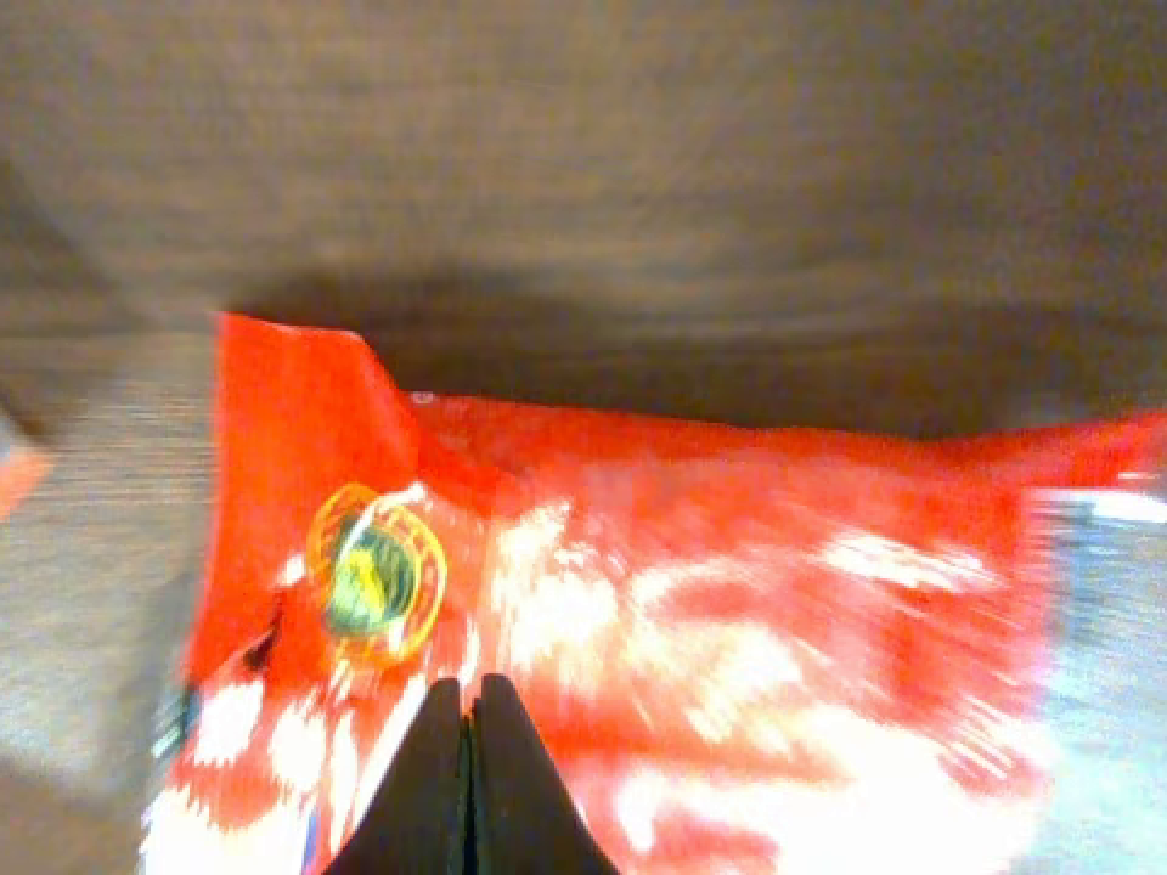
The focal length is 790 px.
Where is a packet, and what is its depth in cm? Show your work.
Pixel: (750, 599)
Opposite edges: (204, 595), (1041, 680)
Apparent size = sqrt((1041 - 204)**2 + (680 - 595)**2) = 841 px
True size ~ 15.0 cm
Distance from the camera = focal length * true size / apparent size = 790 * 15.0 / 841 = 14.1 cm
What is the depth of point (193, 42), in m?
0.106
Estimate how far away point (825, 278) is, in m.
0.122
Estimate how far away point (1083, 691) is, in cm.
14.9
